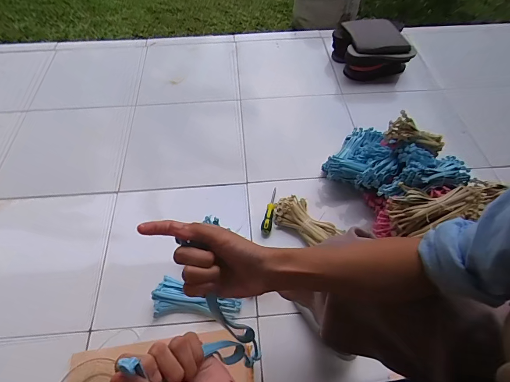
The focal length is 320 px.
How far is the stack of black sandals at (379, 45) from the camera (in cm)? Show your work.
Opposite edges: (332, 52), (416, 51)
Real span ≈ 33.9 cm
Apparent span = √((416 - 332)² + (52 - 51)²) = 84 px
Depth = focal length × real span / apparent span = 320 × 33.9 / 84 = 129.1 cm
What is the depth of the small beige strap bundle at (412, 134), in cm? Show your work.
Opposite edges: (388, 123), (441, 149)
Real span ≈ 16.3 cm
Apparent span = √((441 - 388)² + (149 - 123)²) = 59 px
Depth = focal length × real span / apparent span = 320 × 16.3 / 59 = 88.4 cm
